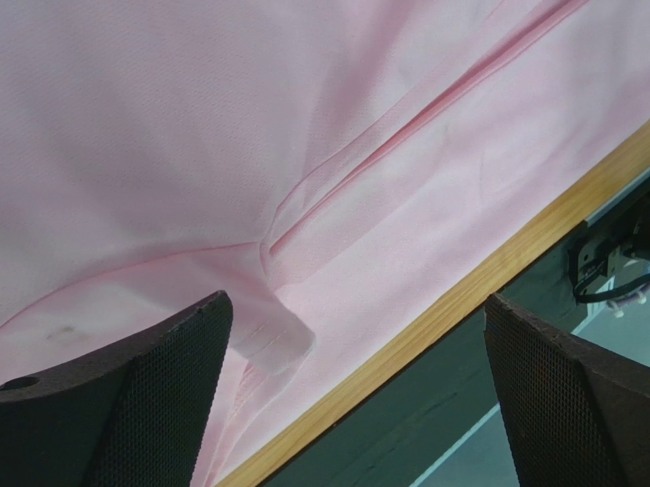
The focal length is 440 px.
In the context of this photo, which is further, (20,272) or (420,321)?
(420,321)

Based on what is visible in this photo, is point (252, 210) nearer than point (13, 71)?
No

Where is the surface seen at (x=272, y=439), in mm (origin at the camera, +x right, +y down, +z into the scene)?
(-30, 115, 257)

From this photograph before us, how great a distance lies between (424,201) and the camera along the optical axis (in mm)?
250

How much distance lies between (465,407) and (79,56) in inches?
13.47

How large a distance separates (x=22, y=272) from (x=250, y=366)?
109mm

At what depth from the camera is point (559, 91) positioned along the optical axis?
0.906 feet

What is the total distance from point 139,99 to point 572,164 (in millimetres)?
293

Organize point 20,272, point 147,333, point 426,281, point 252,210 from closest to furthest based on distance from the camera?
1. point 147,333
2. point 20,272
3. point 252,210
4. point 426,281

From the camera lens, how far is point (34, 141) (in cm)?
15.1

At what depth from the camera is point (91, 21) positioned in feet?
0.480

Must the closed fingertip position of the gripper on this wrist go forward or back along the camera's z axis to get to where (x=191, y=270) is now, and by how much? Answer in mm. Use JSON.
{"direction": "forward", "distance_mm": 45}

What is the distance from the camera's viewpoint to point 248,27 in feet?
0.558

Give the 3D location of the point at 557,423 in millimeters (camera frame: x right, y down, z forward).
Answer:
(50, 39, 90)

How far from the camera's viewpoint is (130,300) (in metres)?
0.186

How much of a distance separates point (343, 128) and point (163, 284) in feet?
0.347

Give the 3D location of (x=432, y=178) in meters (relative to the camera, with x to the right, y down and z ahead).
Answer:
(0.062, -0.037, 0.247)

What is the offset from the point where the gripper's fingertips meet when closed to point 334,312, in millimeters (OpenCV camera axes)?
(-5, 18, 97)

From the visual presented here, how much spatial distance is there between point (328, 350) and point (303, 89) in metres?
0.143

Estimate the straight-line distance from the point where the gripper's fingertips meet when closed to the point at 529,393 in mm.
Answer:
62

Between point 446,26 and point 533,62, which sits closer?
point 446,26

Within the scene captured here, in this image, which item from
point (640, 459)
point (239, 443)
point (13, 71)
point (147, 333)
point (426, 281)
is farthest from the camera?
point (426, 281)

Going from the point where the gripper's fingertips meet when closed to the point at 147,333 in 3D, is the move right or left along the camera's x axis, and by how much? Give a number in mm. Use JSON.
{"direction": "left", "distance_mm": 53}

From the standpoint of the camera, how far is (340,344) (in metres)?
0.257

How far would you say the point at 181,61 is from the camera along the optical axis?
16.3 cm

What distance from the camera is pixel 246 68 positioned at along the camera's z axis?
0.175 metres

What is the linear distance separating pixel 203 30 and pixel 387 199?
0.119 metres
